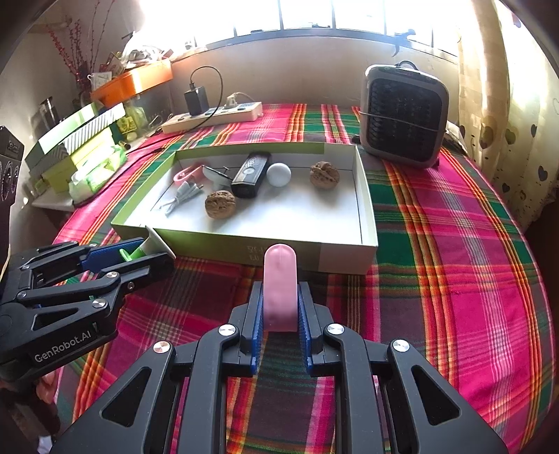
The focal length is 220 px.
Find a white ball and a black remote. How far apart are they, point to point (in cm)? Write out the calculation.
White ball: at (278, 174), depth ~ 21.6 cm
Black remote: at (245, 185), depth ~ 20.4 cm
Offset in the image plane ~ 3.5 cm
Depth offset = 21.6 - 20.4 = 1.2 cm
Straight-line distance = sqrt(offset in the image plane**2 + depth offset**2) = sqrt(3.5**2 + 1.2**2) = 3.7 cm
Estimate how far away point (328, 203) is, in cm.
20.4
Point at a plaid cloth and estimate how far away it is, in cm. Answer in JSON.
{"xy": [453, 283], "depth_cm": 13.2}
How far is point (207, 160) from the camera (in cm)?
26.2
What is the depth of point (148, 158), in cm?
35.1
